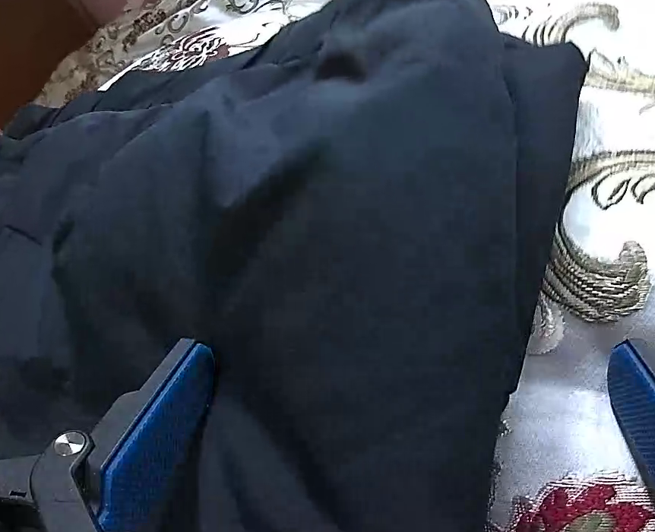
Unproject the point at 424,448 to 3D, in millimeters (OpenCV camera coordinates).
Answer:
(18, 37, 89)

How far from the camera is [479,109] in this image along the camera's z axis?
0.335 feet

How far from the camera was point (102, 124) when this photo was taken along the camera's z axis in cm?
20.9

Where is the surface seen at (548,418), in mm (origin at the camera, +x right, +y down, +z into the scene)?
(49, 36, 94)

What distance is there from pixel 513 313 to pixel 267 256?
0.06 meters

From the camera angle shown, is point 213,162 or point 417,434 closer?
point 417,434

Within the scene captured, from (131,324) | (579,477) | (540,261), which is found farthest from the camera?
(131,324)

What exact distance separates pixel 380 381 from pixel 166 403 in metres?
0.05

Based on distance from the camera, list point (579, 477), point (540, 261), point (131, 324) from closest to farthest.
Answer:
point (579, 477) → point (540, 261) → point (131, 324)

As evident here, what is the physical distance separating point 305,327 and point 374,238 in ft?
0.08

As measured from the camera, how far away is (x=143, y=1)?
112.9cm

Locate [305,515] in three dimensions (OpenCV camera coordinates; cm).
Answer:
(-0.7, 5.6, 9.4)

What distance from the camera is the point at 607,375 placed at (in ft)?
0.30

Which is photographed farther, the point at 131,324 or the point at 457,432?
the point at 131,324

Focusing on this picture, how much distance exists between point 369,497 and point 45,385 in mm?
126

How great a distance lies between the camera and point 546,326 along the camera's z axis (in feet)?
0.34

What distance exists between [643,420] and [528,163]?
6.8 cm

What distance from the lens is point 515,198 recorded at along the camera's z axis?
0.344ft

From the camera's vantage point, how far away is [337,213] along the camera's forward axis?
3.99 inches

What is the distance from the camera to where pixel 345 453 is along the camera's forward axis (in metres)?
0.09

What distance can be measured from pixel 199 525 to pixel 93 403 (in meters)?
0.06

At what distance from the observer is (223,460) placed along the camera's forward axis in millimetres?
107

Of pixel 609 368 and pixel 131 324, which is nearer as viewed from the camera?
pixel 609 368
